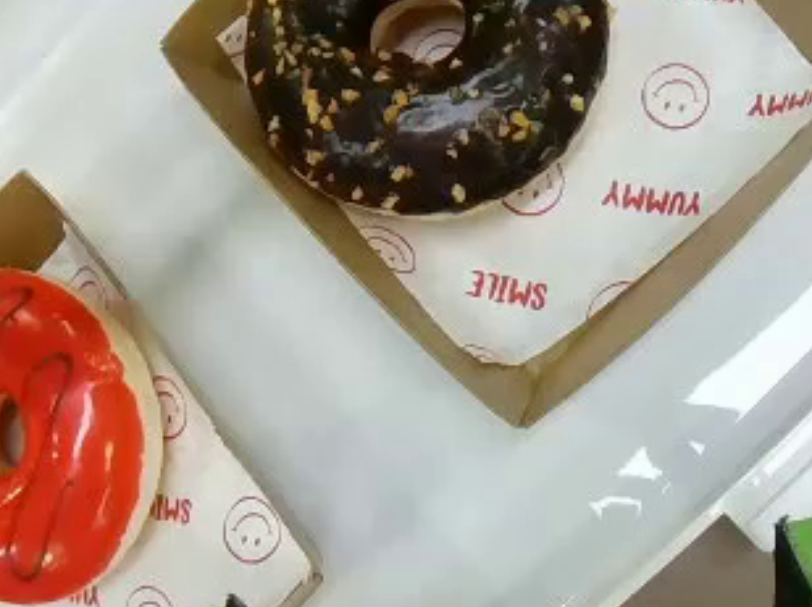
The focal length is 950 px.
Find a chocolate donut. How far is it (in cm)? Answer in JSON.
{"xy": [395, 132], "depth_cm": 22.0}
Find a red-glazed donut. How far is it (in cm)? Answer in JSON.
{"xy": [32, 532], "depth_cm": 23.4}
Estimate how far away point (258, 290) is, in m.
0.261
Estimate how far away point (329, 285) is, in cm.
25.6
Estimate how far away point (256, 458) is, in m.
0.255
